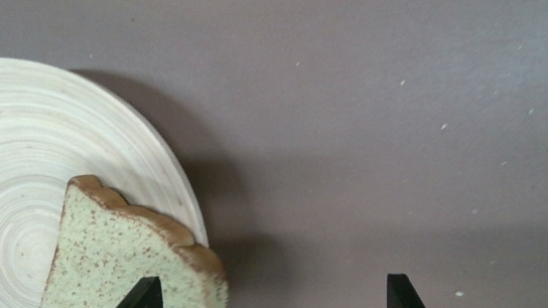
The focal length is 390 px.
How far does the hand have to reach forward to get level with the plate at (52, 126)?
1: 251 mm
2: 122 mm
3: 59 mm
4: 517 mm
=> 2: 122 mm
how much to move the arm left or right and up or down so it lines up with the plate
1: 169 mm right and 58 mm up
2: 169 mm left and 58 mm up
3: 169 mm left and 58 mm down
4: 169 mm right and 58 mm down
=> 2: 169 mm left and 58 mm up
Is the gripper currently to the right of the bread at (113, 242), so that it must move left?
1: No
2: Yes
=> 2: Yes
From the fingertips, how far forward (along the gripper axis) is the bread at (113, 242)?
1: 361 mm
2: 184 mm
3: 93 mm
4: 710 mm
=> 3: 93 mm
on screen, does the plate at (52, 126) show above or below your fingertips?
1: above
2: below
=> 1: above
